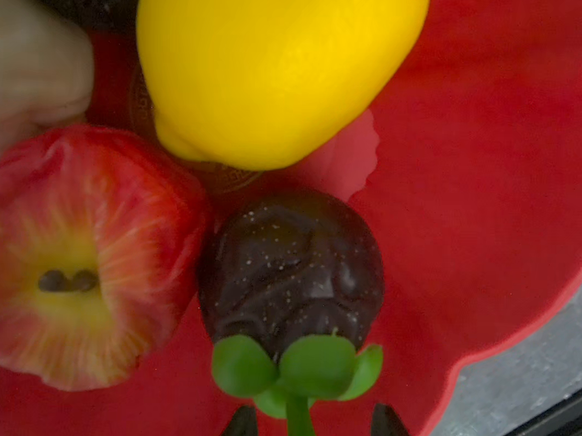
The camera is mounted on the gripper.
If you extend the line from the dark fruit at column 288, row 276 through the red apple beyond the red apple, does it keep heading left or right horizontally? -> left
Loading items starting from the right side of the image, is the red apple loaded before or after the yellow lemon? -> after
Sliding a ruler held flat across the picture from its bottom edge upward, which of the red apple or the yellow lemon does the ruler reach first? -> the red apple
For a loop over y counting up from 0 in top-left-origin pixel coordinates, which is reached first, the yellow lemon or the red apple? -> the yellow lemon
